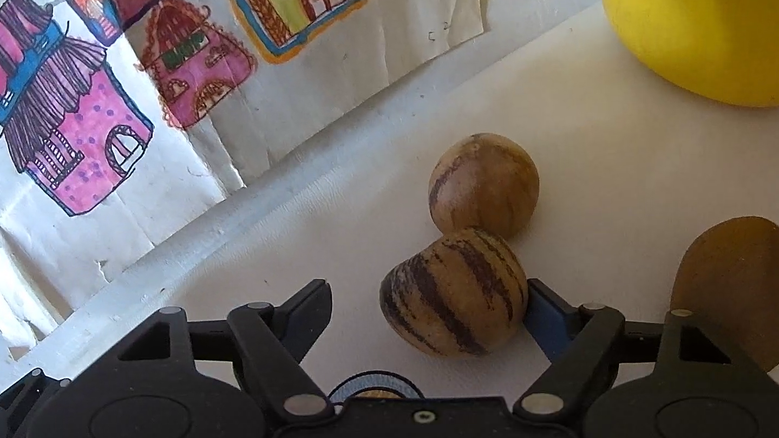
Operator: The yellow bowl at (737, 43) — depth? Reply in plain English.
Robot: The camera is separated from the yellow bowl at (737, 43) by 14.1 centimeters.
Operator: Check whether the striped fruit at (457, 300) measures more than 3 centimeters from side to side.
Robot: yes
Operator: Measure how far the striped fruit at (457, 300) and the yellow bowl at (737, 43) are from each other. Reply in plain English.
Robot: The segment joining the striped fruit at (457, 300) and the yellow bowl at (737, 43) has a length of 17.5 centimeters.
